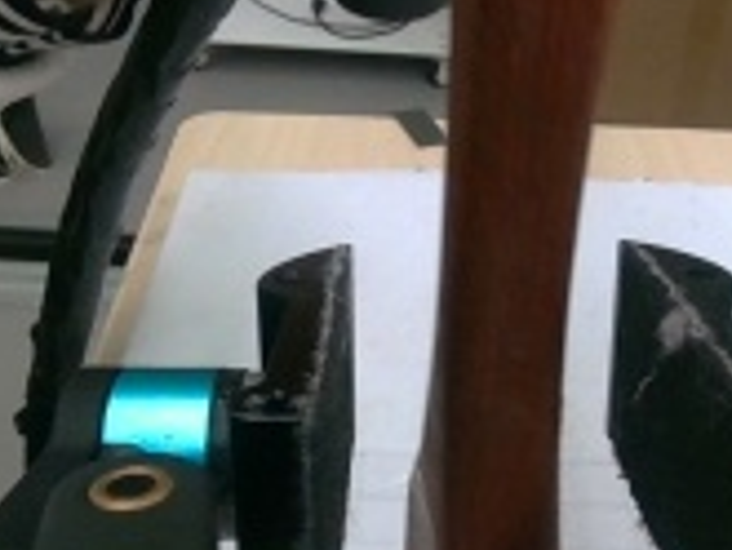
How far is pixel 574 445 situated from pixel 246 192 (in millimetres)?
222

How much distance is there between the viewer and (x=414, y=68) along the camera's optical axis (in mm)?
2129

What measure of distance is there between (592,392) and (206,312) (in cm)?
16.5

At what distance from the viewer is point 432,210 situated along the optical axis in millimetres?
488

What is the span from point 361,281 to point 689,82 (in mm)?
1565

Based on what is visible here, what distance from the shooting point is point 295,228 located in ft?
1.548

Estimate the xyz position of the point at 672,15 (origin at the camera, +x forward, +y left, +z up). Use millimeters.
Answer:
(1759, -562, 475)

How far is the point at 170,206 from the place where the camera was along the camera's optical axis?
48.7cm

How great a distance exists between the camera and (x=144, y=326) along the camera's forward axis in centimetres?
40.9

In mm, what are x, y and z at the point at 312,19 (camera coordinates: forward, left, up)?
(2116, 114, 556)

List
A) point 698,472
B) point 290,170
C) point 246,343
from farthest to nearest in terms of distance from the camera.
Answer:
1. point 290,170
2. point 246,343
3. point 698,472

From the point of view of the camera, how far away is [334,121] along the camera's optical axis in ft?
1.871

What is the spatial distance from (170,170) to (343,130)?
106mm

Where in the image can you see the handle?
(521, 317)

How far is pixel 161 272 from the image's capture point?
440 millimetres

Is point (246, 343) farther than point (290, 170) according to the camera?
No

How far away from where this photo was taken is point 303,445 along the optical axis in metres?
0.073
